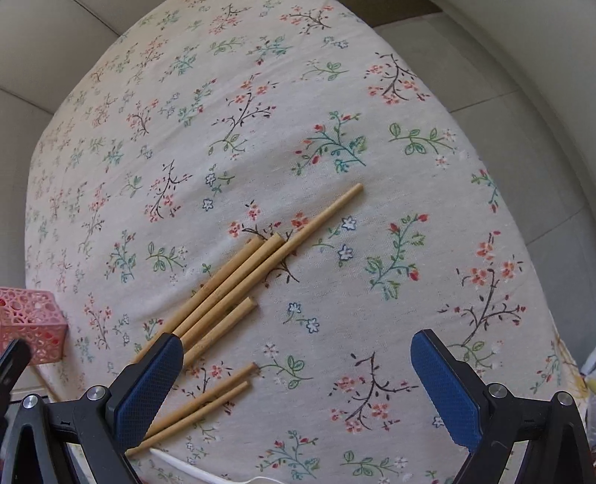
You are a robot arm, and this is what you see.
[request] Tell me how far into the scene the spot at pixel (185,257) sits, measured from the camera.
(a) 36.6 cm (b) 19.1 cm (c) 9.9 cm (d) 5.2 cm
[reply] b
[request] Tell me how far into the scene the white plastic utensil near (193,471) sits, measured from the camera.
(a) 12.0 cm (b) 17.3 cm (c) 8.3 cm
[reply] b
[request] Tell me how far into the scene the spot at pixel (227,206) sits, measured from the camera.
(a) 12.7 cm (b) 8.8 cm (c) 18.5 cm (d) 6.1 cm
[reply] c
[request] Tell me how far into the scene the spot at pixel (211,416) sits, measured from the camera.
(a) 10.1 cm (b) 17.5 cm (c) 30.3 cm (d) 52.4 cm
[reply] b
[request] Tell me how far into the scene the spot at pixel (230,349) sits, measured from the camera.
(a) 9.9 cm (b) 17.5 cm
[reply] b
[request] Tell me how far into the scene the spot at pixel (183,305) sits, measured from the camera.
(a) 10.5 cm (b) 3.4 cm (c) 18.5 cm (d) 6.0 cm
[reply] c
